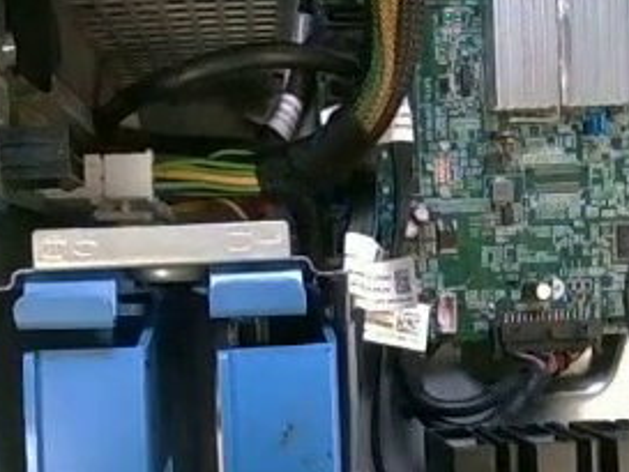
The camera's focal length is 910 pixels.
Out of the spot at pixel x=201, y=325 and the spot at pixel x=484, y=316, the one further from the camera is the spot at pixel x=484, y=316.
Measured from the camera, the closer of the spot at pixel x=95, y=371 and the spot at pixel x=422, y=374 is the spot at pixel x=95, y=371.
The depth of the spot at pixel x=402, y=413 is 11.7 in.
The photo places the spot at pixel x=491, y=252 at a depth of 11.9 in.
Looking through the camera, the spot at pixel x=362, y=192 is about 10.0 in away.
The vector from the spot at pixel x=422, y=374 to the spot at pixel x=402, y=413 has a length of 0.6 in.
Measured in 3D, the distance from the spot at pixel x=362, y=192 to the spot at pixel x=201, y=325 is 3.3 in.
